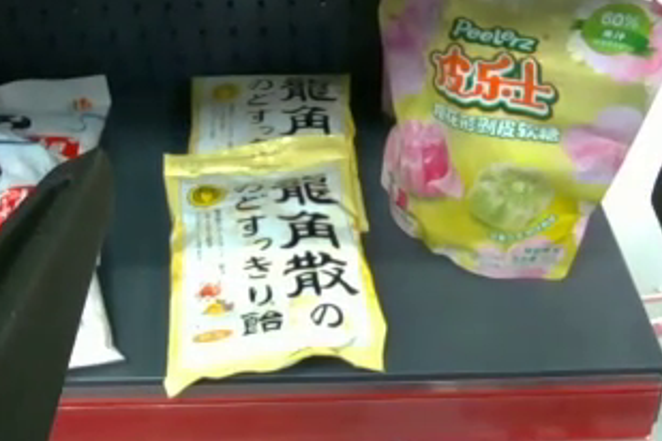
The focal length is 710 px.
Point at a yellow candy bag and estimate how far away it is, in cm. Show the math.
Position in the image: (273, 283)
Edges: (173, 273), (360, 250)
Size in pixels = sqrt((360 - 173)**2 + (273 - 250)**2) = 188 px
Physical size ~ 11.3 cm
Distance from the camera = focal length * physical size / size in pixels = 710 * 11.3 / 188 = 42.7 cm
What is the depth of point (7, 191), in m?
0.414
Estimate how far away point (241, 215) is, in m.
0.446
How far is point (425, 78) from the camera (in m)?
0.409
